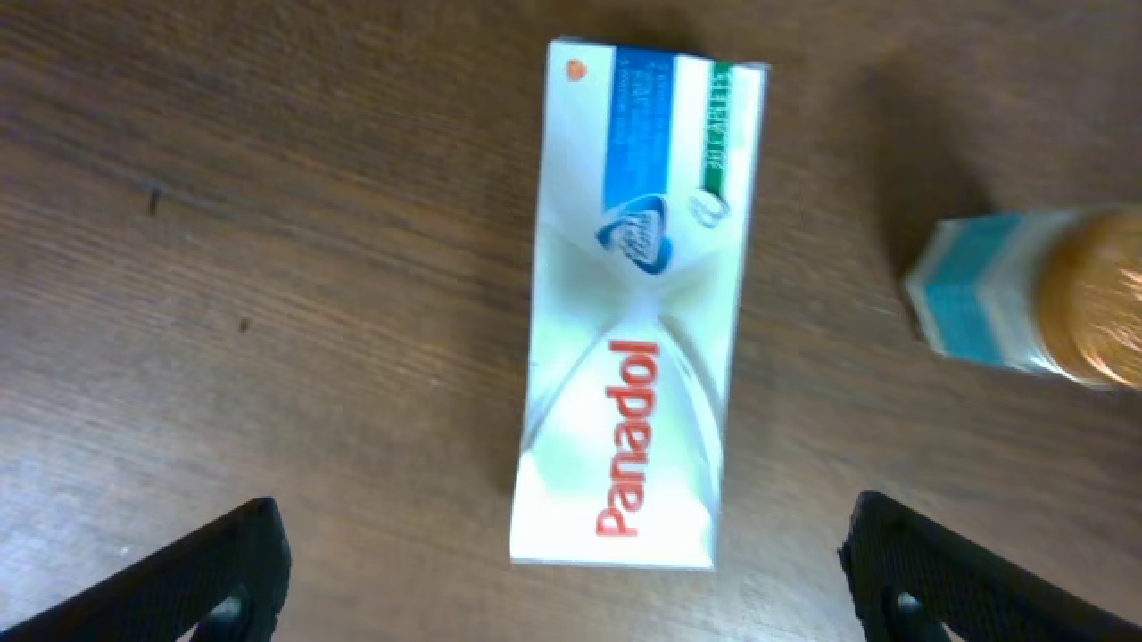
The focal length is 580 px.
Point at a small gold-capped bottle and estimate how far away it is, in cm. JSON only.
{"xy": [1046, 305], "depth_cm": 12.8}
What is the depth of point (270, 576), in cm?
9.0
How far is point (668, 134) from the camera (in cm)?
13.3
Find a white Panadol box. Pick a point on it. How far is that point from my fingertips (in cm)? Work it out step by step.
Where the fingertips would meet: at (566, 528), depth ≈ 9.5 cm
White Panadol box: at (636, 305), depth ≈ 13.3 cm
Forward = object depth - fingertip depth = 13.3 - 9.5 = 3.8 cm
Right of the fingertips ≈ 1.6 cm
Down from the fingertips ≈ -3.8 cm
Straight-line distance = √(forward² + right² + down²) = √(3.8² + 1.6² + (-3.8)²) = 5.6 cm
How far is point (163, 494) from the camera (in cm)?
15.4
